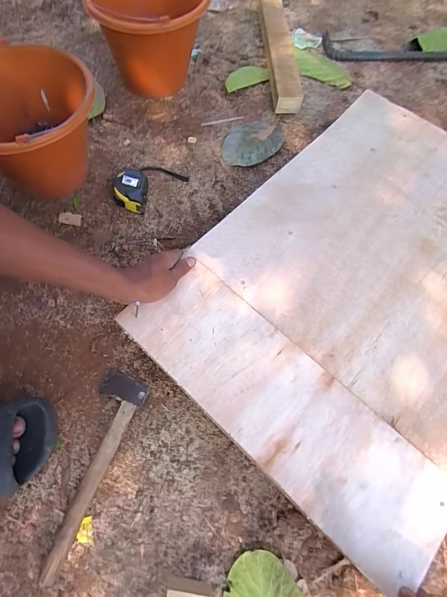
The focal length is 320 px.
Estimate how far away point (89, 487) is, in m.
0.426
